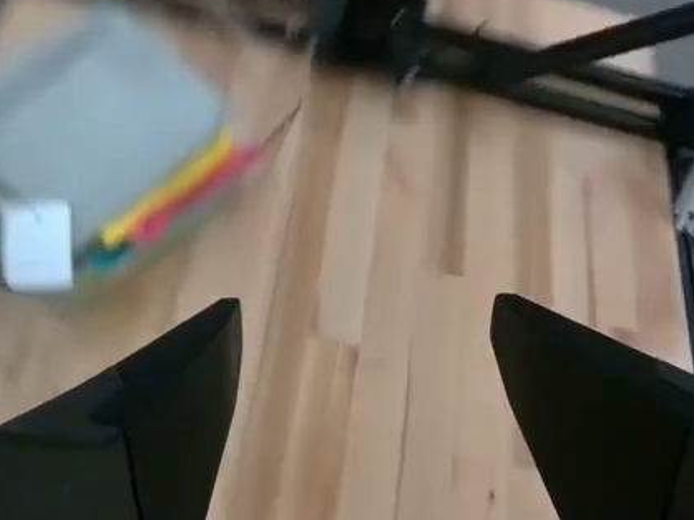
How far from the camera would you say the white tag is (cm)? 31 centimetres from the camera.
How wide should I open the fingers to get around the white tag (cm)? Close to 4 centimetres.
